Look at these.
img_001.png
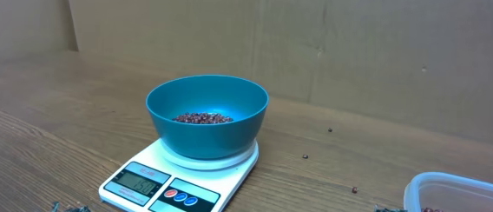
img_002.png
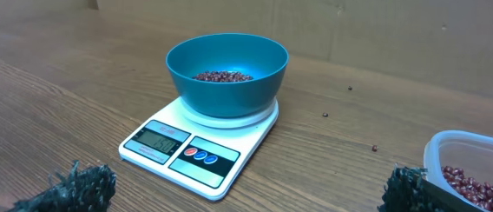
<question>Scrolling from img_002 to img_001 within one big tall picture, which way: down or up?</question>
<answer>up</answer>
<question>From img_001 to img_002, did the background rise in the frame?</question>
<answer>yes</answer>
